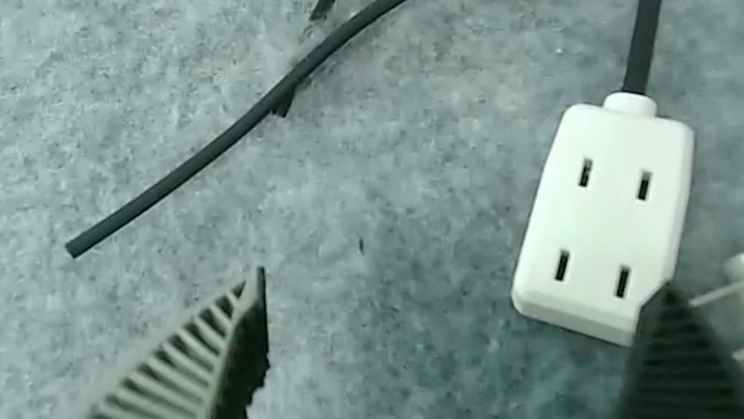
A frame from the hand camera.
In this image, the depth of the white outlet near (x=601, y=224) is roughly 140 mm.
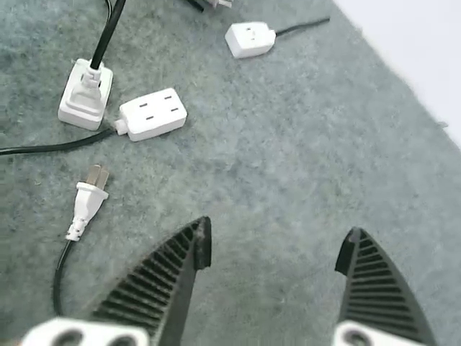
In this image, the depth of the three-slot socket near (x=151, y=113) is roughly 259 mm.
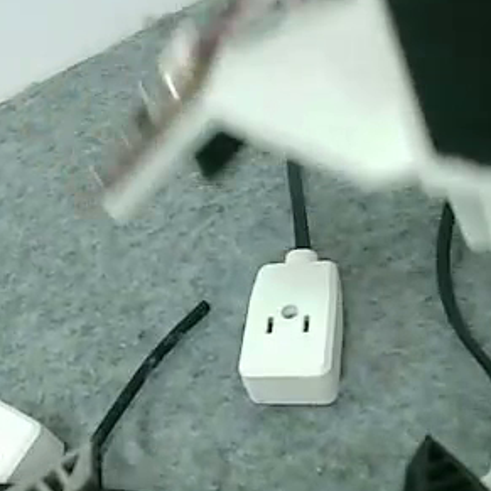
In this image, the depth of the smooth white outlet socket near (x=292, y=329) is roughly 247 mm.
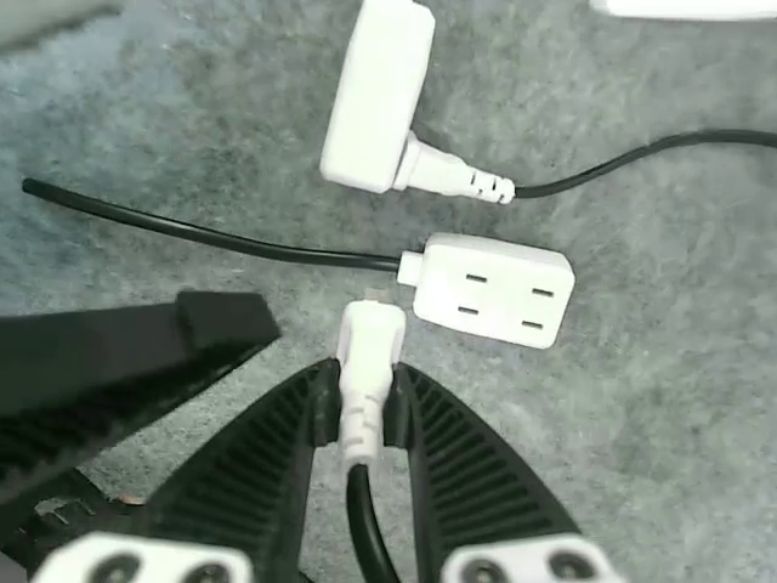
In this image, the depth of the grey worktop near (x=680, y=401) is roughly 220 mm.
